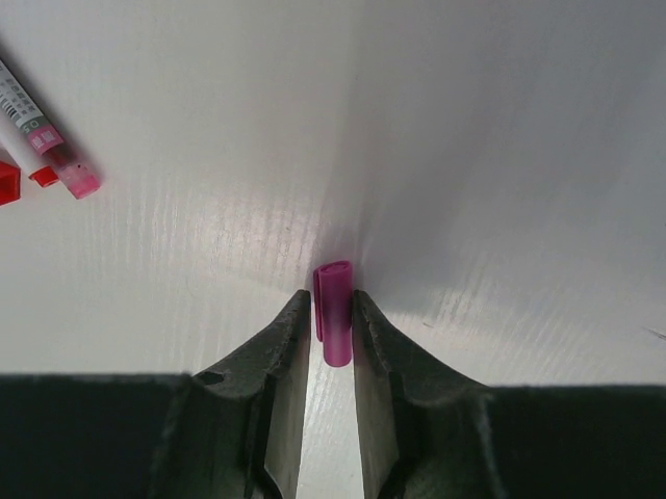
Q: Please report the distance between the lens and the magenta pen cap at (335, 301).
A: Approximately 14.2 cm
